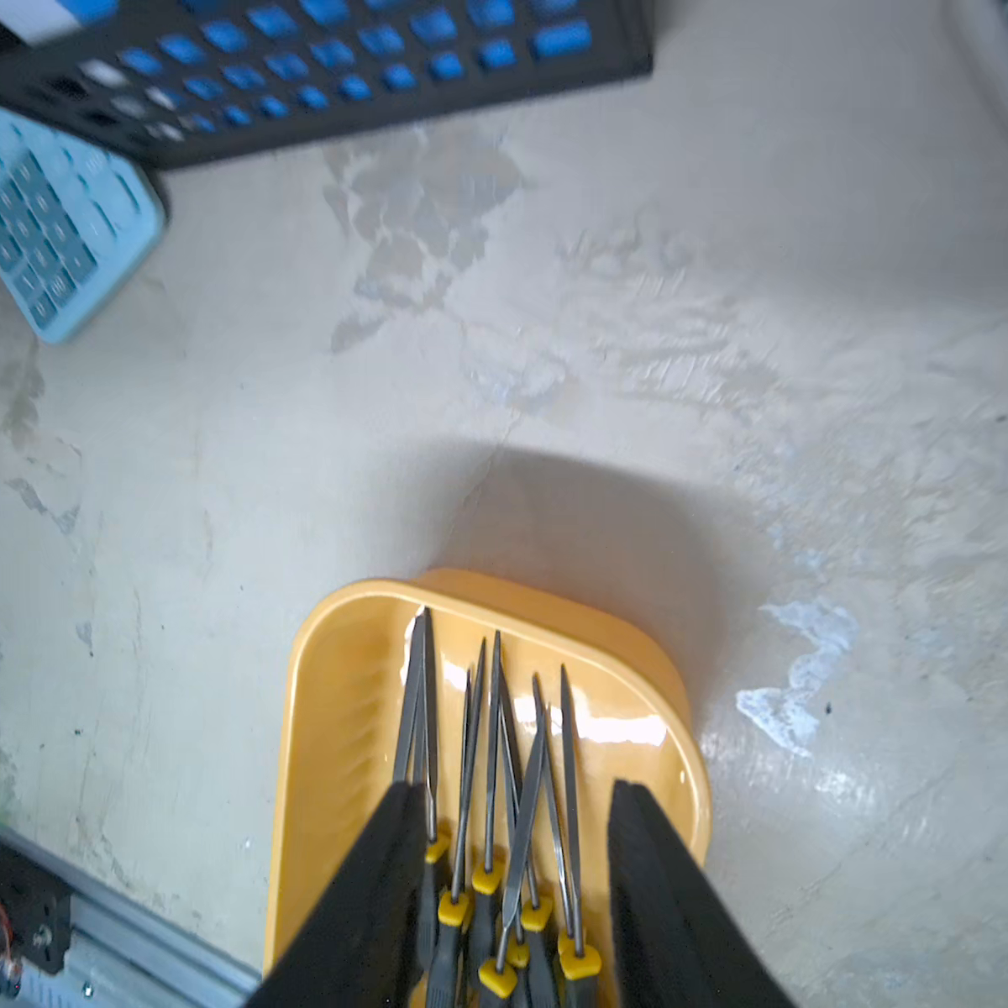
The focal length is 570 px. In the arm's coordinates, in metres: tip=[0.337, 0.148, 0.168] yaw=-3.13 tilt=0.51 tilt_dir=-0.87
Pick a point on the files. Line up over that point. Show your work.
Files: pixel (496, 742)
Going straight down, the gripper lands at: (643, 598)
Offset right in the image ~ -0.066 m
Offset up in the image ~ -0.068 m
Image right, in the arm's axes = (cos(yaw), sin(yaw)) = (cos(-3.13), sin(-3.13)) = (-1.000, -0.012)
Image up, in the arm's axes = (-sin(yaw), cos(yaw)) = (0.012, -1.000)
Move = offset right * image right + offset up * image up = -0.066 * (-1.000, -0.012) + (-0.068) * (0.012, -1.000) = (0.065, 0.069) m
Goal = tip + move = (0.337, 0.148) + (0.065, 0.069) = (0.402, 0.217) m
Length of the move = sqrt(0.065**2 + 0.069**2) = 0.095 m
Lined up already (within 0.02 m)? 0.095 >= 0.02, so no
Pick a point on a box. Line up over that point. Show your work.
Box: pixel (320, 698)
Going straight down, the gripper lands at: (643, 598)
Offset right in the image ~ -0.129 m
Offset up in the image ~ -0.041 m
Image right, in the arm's axes = (cos(yaw), sin(yaw)) = (cos(-3.13), sin(-3.13)) = (-1.000, -0.012)
Image up, in the arm's axes = (-sin(yaw), cos(yaw)) = (0.012, -1.000)
Move = offset right * image right + offset up * image up = -0.129 * (-1.000, -0.012) + (-0.041) * (0.012, -1.000) = (0.129, 0.043) m
Goal = tip + move = (0.337, 0.148) + (0.129, 0.043) = (0.466, 0.191) m
Length of the move = sqrt(0.129**2 + 0.043**2) = 0.136 m
Lined up already (within 0.02 m)? 0.136 >= 0.02, so no
